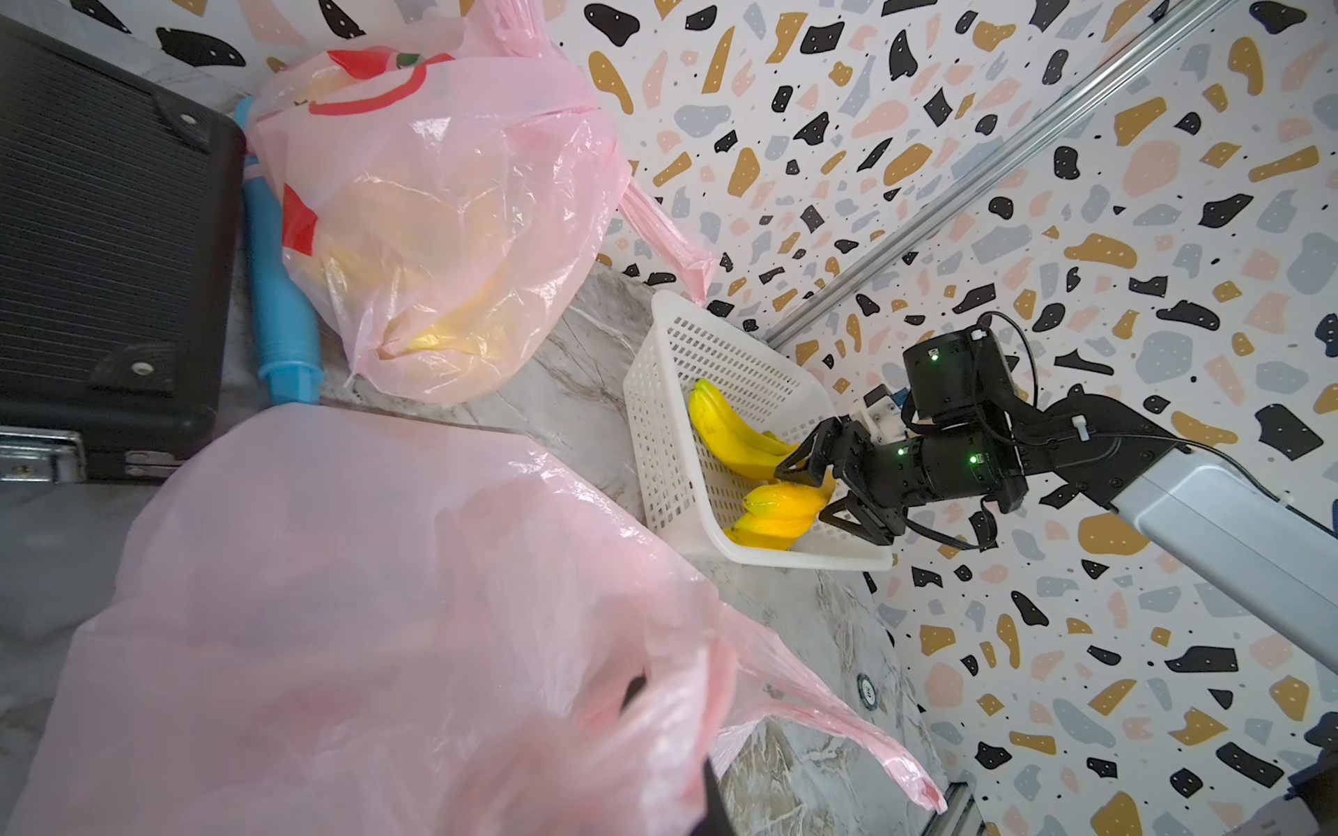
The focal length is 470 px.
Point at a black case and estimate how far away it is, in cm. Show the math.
Pixel: (118, 161)
Edges: (122, 70), (122, 480)
Size in the image = 480 - 70 = 410 px
True size: about 20.5 cm
Depth = focal length * true size / size in the image = 470 * 20.5 / 410 = 23.5 cm
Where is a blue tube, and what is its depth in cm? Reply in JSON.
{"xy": [281, 308], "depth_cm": 27.5}
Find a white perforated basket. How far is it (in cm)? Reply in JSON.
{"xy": [694, 346], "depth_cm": 54.9}
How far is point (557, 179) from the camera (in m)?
0.30
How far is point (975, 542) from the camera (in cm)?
69.4
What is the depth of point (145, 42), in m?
0.33
